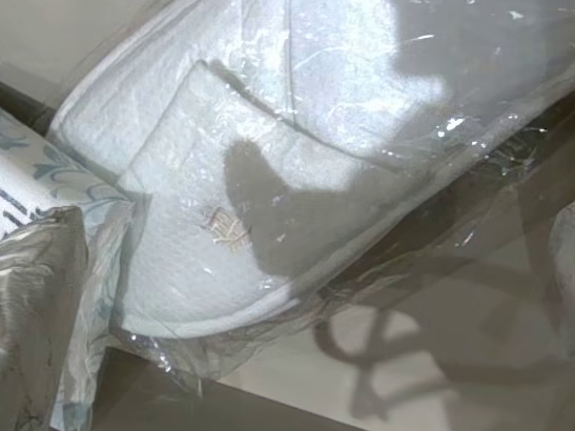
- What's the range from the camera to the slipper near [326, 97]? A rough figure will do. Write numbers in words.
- twenty-one centimetres
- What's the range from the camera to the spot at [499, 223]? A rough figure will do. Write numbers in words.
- twenty-four centimetres
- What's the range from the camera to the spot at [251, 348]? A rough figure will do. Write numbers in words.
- thirty centimetres
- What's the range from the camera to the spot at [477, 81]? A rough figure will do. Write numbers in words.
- nineteen centimetres
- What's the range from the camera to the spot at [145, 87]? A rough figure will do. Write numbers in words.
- twenty-four centimetres
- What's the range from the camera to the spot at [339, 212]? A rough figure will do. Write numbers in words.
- twenty-two centimetres
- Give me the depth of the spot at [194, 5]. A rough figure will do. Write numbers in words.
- twenty-three centimetres
